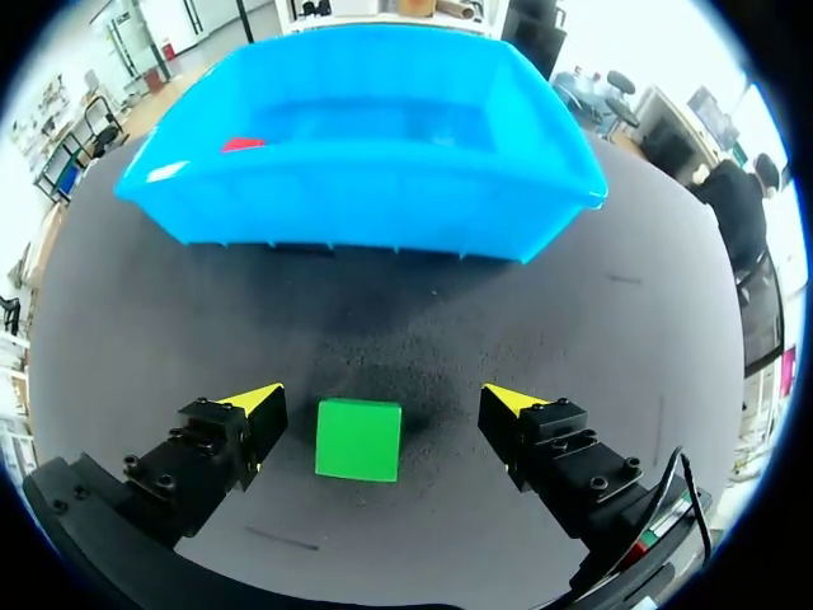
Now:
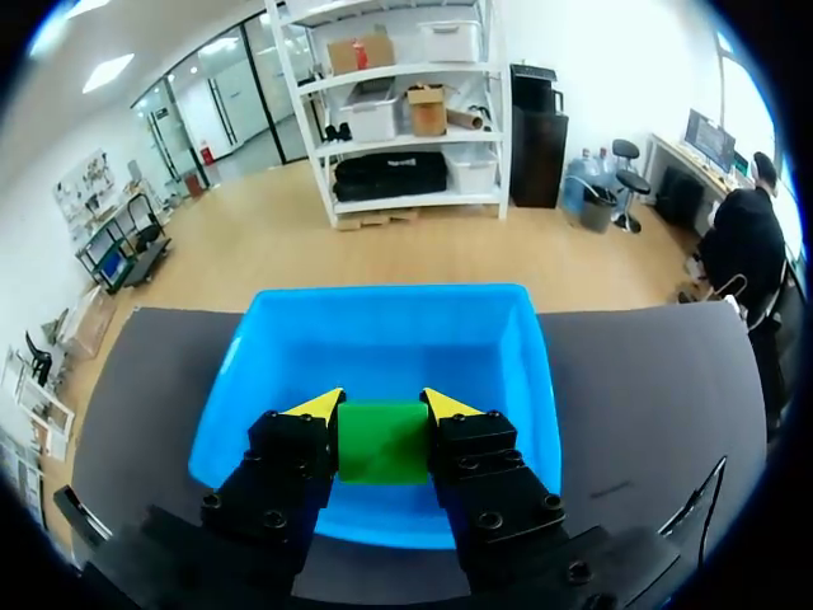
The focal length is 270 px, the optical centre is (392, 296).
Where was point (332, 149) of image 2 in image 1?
[307, 22]
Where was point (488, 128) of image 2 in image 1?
[478, 20]
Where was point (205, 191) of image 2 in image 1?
[165, 84]
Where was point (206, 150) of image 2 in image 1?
[168, 46]
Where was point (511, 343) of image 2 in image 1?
[499, 92]
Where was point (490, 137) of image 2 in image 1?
[479, 28]
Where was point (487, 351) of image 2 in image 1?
[472, 111]
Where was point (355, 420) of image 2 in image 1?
moved
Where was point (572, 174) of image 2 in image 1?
[559, 83]
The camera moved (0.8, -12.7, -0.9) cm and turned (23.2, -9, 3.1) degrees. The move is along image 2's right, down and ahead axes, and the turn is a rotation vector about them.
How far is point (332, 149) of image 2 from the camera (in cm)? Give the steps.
In image 1: (307, 22)
Lens distortion: too large to triangulate
Depth by eye ≈ 131.6 cm
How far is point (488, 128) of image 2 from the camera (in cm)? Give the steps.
In image 1: (478, 20)
Lens distortion: too large to triangulate
Depth by eye ≈ 120.8 cm
